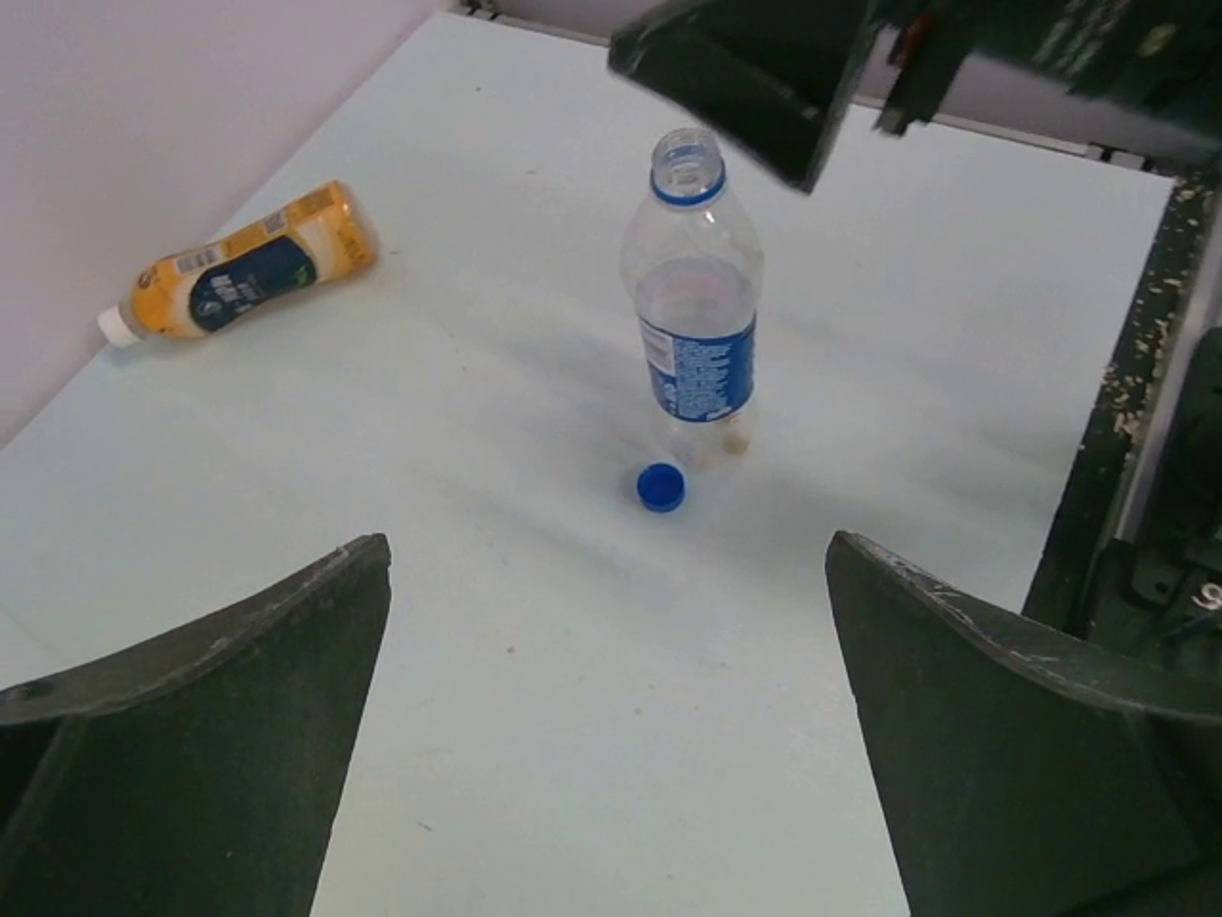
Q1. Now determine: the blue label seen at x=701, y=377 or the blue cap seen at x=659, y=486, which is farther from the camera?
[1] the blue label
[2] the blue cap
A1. 2

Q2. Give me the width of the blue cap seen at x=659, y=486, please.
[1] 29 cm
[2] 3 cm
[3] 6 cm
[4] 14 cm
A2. 2

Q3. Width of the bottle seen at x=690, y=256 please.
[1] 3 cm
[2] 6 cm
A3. 2

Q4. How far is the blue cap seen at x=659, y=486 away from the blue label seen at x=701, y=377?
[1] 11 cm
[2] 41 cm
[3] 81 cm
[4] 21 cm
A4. 1

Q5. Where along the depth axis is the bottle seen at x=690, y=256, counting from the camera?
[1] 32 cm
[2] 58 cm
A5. 1

